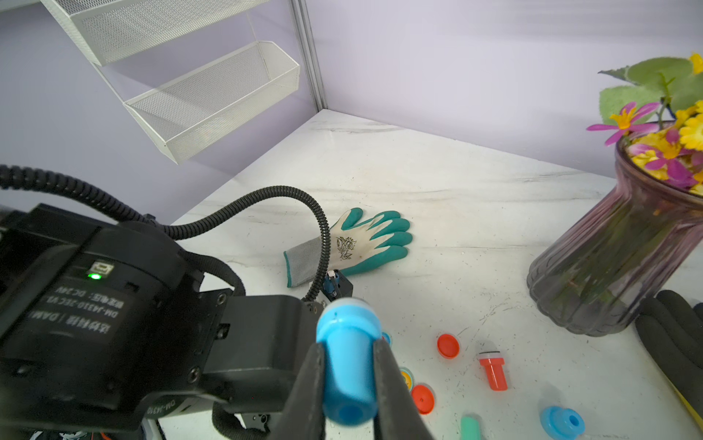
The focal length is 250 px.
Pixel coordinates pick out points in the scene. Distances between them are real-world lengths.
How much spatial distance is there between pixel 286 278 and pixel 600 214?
1.340 ft

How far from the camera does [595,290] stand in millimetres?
257

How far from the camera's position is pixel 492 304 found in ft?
1.122

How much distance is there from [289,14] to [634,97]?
732mm

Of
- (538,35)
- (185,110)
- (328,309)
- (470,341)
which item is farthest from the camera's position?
(185,110)

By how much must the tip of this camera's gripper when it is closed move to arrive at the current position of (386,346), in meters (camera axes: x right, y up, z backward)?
(0.014, 0.006, 0.006)

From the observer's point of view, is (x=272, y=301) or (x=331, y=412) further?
(x=272, y=301)

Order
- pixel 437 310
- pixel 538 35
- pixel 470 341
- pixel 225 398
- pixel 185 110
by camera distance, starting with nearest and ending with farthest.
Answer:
pixel 225 398, pixel 470 341, pixel 437 310, pixel 538 35, pixel 185 110

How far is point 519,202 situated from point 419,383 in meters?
0.338

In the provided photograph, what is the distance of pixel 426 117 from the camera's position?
0.627 m

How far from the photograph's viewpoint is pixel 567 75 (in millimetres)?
417

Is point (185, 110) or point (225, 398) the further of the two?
point (185, 110)

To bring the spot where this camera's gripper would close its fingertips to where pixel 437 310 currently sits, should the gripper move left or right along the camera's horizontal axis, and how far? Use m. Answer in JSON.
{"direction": "right", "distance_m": 0.127}

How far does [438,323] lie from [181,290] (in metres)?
0.310

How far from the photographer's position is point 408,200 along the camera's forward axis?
49.2cm

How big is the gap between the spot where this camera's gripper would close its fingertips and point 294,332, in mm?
46

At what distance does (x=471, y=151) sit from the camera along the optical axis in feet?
1.806

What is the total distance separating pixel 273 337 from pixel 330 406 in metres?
0.063

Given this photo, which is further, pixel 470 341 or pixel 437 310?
pixel 437 310

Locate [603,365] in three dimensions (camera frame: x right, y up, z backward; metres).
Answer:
(0.291, -0.160, -0.280)

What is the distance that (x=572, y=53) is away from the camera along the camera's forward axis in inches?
15.70

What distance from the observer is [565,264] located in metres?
0.275

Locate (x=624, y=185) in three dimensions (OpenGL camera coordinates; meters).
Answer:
(0.227, 0.022, -0.202)

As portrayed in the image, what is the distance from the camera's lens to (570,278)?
0.274 meters

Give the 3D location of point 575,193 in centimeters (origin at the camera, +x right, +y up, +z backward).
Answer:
(40.2, 3.4, -43.2)

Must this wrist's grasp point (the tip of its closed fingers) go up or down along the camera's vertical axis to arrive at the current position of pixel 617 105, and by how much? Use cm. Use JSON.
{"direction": "up", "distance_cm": 13.9}

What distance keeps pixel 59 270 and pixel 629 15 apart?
0.634 m
